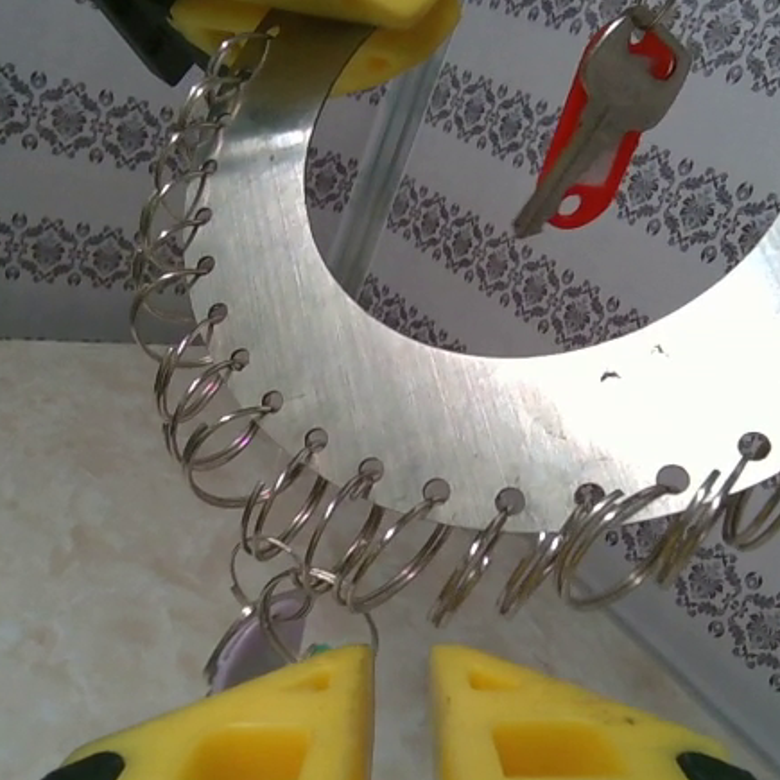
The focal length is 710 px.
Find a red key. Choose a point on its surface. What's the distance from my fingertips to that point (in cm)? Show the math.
Where the fingertips would meet: pixel (405, 679), depth ≈ 9.3 cm
Red key: pixel (598, 128), depth ≈ 14.6 cm
Ahead = object depth - fingertip depth = 14.6 - 9.3 = 5.3 cm
Right of the fingertips ≈ 4.0 cm
Down from the fingertips ≈ -9.5 cm
Total distance = sqrt(ahead^2 + right^2 + down^2) = sqrt(5.3^2 + 4.0^2 + (-9.5)^2) = 11.6 cm
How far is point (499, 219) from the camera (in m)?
0.771
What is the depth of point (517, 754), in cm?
7.2
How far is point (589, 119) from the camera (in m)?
0.145
